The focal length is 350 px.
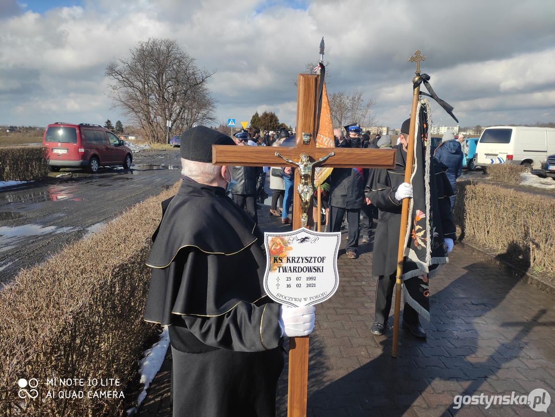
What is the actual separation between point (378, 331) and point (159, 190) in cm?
1074

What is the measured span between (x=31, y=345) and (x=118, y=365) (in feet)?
3.26

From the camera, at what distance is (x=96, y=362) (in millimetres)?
2230

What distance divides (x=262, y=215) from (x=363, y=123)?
1606cm

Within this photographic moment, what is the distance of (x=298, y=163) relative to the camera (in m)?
1.77

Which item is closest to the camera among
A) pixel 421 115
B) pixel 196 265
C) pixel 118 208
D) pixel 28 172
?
pixel 196 265

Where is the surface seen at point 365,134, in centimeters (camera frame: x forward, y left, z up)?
(1485, -369, 310)

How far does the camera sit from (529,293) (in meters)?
5.02

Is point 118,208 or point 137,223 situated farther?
point 118,208

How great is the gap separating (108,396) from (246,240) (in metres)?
1.59

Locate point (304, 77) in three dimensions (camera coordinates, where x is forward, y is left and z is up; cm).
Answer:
(171, -13, 64)

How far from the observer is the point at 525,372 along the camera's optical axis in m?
3.20

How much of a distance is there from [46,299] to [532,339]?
4514 mm

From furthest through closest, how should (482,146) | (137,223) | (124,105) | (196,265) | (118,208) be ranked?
1. (124,105)
2. (482,146)
3. (118,208)
4. (137,223)
5. (196,265)

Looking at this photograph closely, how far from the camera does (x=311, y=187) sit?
1.75 metres

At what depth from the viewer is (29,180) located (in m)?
14.5

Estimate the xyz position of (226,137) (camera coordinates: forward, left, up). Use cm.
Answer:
(179, 26, 36)

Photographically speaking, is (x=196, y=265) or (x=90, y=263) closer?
(x=196, y=265)

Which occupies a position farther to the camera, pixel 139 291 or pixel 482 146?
pixel 482 146

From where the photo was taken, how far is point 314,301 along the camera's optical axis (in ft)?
4.99

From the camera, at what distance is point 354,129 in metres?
7.83

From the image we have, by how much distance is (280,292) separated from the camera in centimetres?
148

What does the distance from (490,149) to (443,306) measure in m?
16.6
